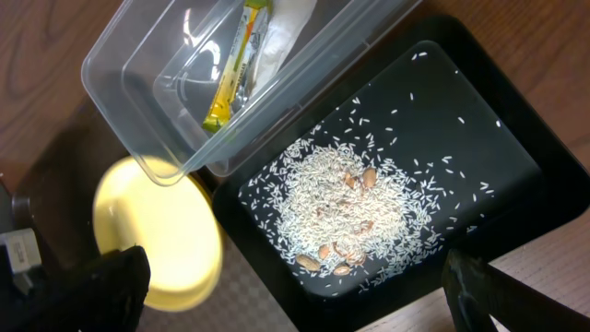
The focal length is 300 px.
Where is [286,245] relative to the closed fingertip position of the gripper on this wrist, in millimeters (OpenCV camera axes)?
(-6, 53, 230)

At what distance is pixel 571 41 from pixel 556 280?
0.197 m

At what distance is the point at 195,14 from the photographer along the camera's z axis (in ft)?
0.960

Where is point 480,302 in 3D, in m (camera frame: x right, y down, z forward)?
(0.051, 0.037, 0.079)

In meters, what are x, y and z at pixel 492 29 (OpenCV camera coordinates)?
(0.165, -0.111, 0.243)

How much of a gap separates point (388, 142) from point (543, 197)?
0.134 metres

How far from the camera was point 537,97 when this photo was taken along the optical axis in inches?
9.45

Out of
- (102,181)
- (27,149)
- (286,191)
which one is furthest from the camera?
(27,149)

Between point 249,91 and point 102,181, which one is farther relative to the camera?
point 102,181

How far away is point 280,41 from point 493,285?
25.2 centimetres

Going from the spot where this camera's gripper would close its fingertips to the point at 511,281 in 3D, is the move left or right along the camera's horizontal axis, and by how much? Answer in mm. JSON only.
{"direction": "right", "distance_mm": 53}

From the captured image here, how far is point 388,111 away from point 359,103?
0.027 meters

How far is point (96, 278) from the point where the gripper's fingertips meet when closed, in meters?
0.053

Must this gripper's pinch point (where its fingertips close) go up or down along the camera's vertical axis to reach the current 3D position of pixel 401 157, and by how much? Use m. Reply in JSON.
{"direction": "up", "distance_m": 0.042}

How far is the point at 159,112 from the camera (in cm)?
31.7

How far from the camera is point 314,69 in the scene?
25.9cm

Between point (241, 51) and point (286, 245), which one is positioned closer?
point (241, 51)

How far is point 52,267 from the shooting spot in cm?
42.8

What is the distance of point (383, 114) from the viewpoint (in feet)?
0.908

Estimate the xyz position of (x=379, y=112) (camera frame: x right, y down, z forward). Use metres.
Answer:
(0.081, -0.048, 0.278)

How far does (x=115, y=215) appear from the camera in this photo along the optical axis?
387 millimetres

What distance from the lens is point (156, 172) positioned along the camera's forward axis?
239 millimetres

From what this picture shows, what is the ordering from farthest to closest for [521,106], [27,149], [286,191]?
[27,149], [286,191], [521,106]

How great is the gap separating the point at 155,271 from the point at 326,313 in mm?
221

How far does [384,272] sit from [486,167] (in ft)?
0.445

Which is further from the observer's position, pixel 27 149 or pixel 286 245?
pixel 27 149

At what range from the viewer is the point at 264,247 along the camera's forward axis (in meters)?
0.328
